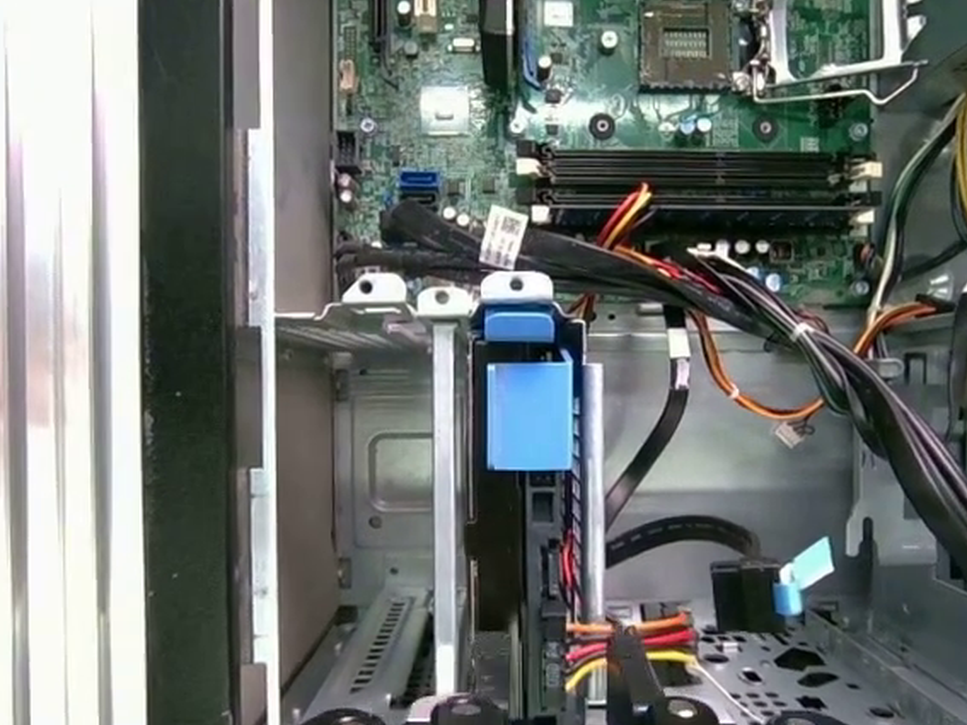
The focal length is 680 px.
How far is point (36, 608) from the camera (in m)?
0.316
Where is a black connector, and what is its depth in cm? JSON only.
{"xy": [744, 584], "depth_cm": 13.7}
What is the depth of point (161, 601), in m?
0.145
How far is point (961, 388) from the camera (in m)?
0.237
